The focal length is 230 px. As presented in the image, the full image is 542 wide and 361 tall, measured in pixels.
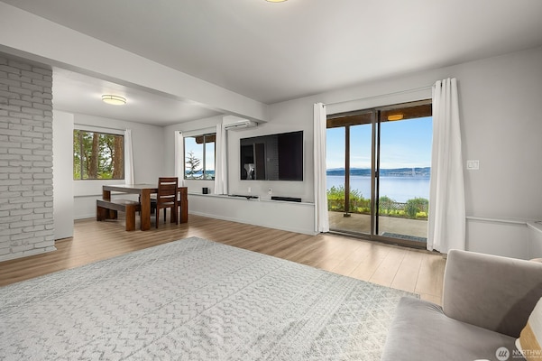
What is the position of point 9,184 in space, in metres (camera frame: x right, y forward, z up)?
(-3.39, 3.05, -0.05)

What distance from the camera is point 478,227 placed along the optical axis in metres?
3.00

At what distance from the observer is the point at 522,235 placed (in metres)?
2.72

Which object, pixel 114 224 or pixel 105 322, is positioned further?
pixel 114 224

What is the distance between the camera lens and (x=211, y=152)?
6.66 metres

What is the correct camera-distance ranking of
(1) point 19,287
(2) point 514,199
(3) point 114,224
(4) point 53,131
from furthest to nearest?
1. (3) point 114,224
2. (4) point 53,131
3. (2) point 514,199
4. (1) point 19,287

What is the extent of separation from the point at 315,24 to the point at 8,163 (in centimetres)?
414

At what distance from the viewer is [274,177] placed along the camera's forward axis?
4.96 metres

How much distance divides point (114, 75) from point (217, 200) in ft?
11.8

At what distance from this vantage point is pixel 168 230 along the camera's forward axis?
461 centimetres

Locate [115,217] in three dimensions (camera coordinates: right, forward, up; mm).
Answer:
(-3830, 5792, -922)

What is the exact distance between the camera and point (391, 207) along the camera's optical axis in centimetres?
458

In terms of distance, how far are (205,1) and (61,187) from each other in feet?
12.9

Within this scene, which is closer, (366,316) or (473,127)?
(366,316)

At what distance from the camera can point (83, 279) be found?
2.46 metres

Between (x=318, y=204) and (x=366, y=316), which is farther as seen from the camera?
(x=318, y=204)

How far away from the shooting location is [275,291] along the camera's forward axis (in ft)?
7.25

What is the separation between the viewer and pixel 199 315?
71.9 inches

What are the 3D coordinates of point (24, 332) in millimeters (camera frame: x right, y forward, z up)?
(-1697, 1635, -1047)

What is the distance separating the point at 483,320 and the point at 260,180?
4435 mm

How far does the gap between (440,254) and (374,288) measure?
1.71 meters

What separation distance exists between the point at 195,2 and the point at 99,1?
853 mm

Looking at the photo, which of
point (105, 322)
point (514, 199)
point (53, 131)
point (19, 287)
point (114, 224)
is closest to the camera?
point (105, 322)
